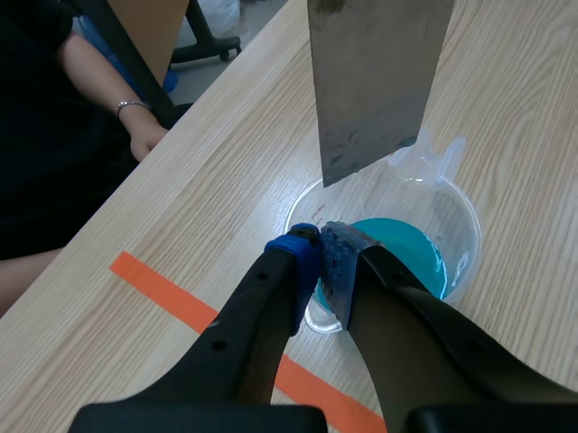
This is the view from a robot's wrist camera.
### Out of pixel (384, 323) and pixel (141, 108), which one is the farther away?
pixel (141, 108)

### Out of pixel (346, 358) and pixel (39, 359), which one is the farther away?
pixel (39, 359)

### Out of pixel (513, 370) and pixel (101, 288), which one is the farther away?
pixel (101, 288)

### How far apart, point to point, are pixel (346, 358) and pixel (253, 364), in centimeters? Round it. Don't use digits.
eighteen centimetres

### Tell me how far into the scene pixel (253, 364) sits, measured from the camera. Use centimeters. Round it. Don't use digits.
seven centimetres

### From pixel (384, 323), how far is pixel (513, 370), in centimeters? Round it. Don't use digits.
three centimetres

